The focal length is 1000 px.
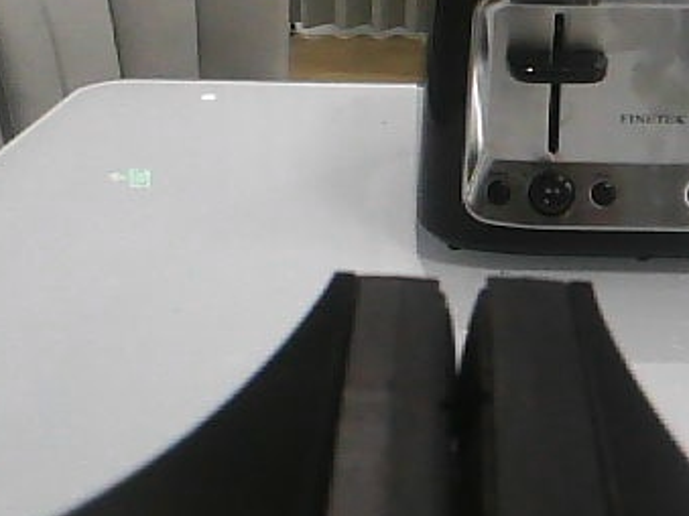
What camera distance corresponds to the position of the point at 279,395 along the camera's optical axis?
9.2 cm

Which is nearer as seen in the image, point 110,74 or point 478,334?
point 478,334

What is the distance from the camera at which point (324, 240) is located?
0.62 metres

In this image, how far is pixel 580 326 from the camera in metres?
0.10

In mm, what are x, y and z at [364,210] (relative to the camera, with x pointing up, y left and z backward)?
(31, -13, -654)

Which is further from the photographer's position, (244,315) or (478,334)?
(244,315)

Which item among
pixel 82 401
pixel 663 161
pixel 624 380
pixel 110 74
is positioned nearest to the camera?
pixel 624 380

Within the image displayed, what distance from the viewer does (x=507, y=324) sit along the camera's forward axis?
10.4 centimetres

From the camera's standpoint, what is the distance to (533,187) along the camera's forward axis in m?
0.56

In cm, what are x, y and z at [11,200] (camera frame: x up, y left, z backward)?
(4.0, 21.5, -68.6)

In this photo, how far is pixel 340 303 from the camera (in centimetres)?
10.9

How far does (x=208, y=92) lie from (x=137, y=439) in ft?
1.64

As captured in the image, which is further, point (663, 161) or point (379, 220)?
point (379, 220)

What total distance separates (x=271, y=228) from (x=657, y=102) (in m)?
0.25

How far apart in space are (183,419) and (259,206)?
23.1 cm

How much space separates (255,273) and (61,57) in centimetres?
105.2

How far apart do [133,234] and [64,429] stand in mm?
196

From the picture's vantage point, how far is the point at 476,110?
545 millimetres

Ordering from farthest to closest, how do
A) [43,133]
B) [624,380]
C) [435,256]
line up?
[43,133] → [435,256] → [624,380]

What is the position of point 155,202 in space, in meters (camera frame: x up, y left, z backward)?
(0.038, 0.123, -0.677)

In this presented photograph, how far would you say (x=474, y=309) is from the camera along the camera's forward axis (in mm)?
109

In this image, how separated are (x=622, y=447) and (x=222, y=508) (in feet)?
0.11

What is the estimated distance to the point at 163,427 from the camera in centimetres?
45.6
